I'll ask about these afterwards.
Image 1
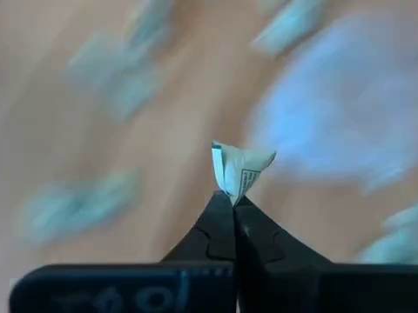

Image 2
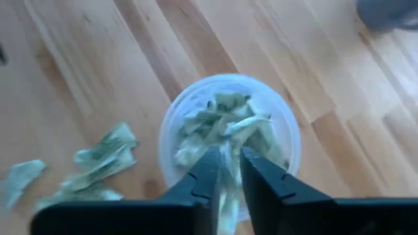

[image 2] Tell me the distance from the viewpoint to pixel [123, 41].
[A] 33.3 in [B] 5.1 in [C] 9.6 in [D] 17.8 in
C
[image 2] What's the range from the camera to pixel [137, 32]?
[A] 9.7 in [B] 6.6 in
A
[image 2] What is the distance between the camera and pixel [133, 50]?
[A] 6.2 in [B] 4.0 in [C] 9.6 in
C
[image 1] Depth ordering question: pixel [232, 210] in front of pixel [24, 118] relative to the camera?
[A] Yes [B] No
A
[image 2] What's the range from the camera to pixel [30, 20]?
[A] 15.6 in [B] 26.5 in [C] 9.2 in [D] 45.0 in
C
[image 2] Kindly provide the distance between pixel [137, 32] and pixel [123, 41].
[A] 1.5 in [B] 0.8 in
B
